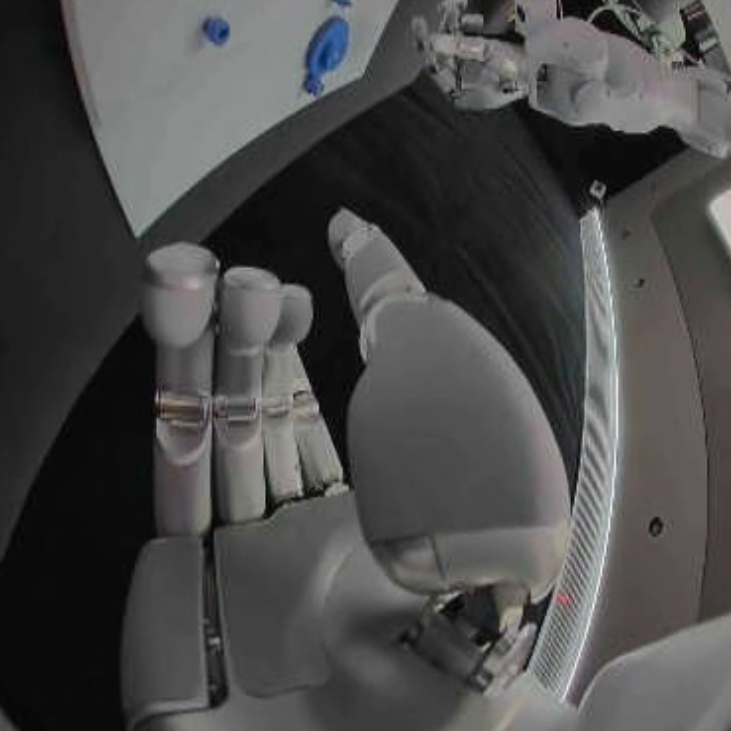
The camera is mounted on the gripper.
Range to pixel (337, 121) in inches?
Answer: Maybe 15.8 inches.
Now determine: pixel (415, 187) or pixel (315, 50), which is farther from the camera?
Answer: It's pixel (415, 187).
How far is pixel (313, 109) from me, looking through this camera in inches?
Answer: It's about 12.2 inches away.
